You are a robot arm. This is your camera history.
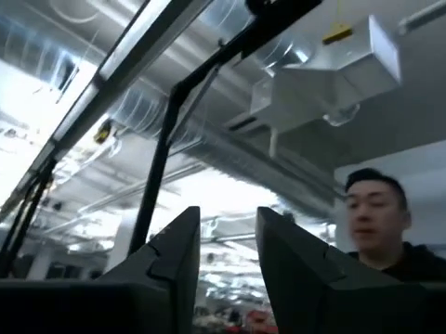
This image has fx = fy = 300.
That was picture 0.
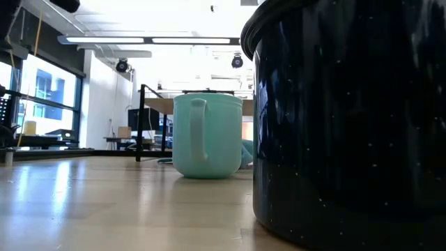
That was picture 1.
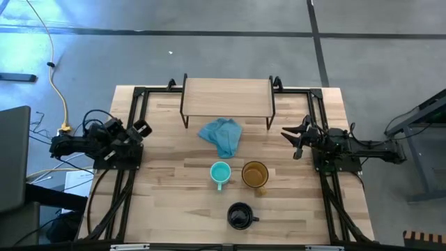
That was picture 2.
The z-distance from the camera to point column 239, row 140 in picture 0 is 3.14 m.
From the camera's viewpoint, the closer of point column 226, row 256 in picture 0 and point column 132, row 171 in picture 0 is point column 132, row 171 in picture 0.
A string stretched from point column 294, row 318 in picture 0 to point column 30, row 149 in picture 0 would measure 4.53 m.
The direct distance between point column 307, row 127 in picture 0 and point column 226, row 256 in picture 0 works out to 2.88 m.
